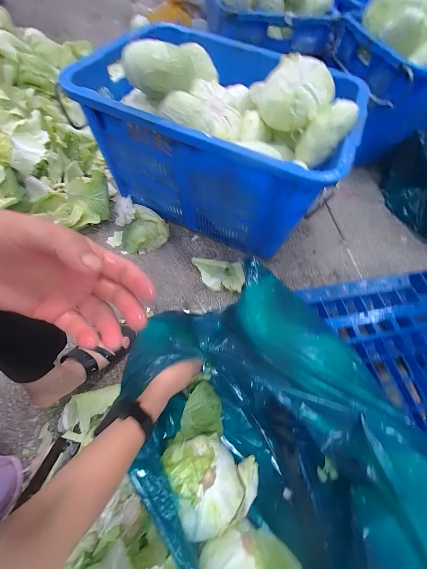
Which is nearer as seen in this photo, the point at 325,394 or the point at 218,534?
the point at 325,394

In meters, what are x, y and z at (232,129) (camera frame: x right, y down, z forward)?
(0.047, -0.387, 0.551)

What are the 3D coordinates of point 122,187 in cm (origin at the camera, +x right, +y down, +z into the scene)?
(-30.5, -32.5, 73.6)

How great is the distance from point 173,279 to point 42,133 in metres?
0.682

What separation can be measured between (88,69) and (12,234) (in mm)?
790

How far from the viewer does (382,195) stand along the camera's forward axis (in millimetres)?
997

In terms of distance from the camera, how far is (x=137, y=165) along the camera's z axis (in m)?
0.605

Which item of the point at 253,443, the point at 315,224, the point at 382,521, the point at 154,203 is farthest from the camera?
the point at 315,224

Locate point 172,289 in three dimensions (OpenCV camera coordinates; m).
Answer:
(-0.126, 0.017, 0.684)

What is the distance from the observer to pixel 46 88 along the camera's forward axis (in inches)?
37.92

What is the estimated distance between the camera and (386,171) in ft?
3.056

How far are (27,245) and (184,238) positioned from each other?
2.136 feet

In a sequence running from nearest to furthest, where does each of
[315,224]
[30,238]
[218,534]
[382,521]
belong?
[30,238] < [382,521] < [218,534] < [315,224]

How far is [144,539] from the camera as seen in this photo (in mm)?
417

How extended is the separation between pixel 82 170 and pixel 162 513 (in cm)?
101.1

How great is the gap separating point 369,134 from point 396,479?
1126 millimetres

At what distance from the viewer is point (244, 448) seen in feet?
1.609

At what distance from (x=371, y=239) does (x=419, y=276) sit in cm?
29.0

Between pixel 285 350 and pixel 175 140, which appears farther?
pixel 175 140

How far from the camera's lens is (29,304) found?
0.167 meters

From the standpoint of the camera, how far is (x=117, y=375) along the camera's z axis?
0.567 meters

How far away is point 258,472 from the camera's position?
47.4cm

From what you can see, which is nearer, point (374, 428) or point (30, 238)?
point (30, 238)
